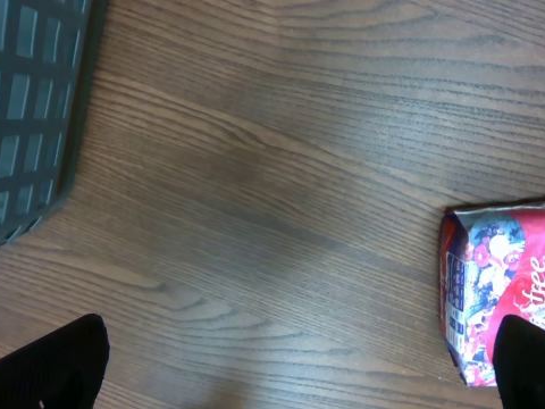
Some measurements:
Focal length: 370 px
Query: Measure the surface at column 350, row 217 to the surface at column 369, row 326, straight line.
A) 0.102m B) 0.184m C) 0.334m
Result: A
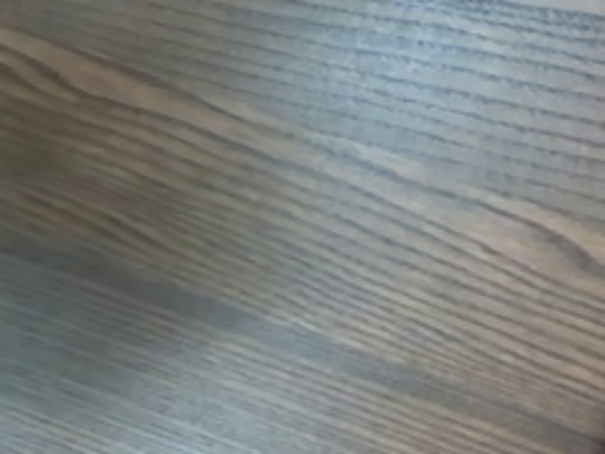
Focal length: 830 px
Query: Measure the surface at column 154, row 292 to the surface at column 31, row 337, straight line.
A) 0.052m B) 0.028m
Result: A
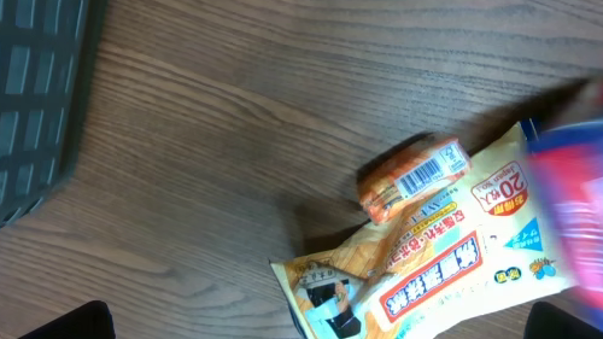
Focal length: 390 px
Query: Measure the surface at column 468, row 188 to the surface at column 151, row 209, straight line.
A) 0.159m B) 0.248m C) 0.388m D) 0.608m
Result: B
